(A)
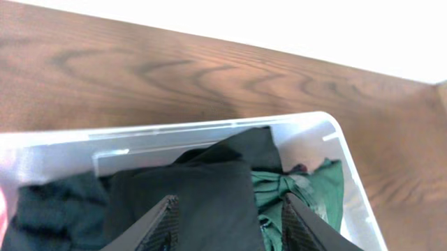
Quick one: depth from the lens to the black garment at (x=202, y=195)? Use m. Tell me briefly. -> Close to 0.199 metres.
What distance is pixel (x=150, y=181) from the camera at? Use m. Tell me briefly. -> Roughly 0.194 metres.
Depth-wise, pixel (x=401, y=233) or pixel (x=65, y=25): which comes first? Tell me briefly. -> Pixel (x=65, y=25) is closer to the camera.
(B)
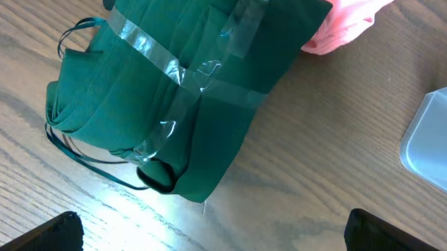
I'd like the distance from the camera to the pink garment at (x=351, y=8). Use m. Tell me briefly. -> 0.221 metres, roughly.
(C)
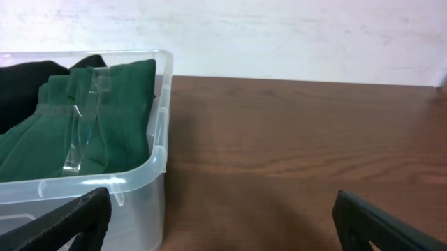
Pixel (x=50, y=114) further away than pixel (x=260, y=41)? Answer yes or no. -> no
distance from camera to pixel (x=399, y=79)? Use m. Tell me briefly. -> I'd estimate 0.604 metres.
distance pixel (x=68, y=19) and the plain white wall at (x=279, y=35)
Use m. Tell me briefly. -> Close to 0.507 metres.
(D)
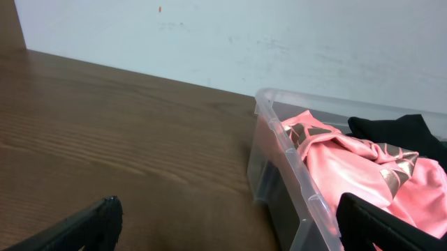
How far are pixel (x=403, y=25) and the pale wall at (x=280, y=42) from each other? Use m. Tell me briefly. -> Just about 0.273 metres.
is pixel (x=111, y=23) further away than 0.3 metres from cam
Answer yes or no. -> yes
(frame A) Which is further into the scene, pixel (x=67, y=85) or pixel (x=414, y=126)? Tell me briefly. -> Pixel (x=414, y=126) is deeper.
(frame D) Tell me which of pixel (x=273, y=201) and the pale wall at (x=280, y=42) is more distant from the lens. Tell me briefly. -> I'd go with the pale wall at (x=280, y=42).
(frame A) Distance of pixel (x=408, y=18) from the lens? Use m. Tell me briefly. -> That's 0.472 metres.
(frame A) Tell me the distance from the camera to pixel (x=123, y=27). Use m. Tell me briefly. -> Maybe 0.384 metres.
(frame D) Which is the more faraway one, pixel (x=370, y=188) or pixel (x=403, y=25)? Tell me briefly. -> Pixel (x=403, y=25), I'd say.
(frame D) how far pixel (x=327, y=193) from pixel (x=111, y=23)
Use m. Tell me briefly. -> Close to 0.608 metres.
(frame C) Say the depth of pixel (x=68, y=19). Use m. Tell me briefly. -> Approximately 0.537 metres.
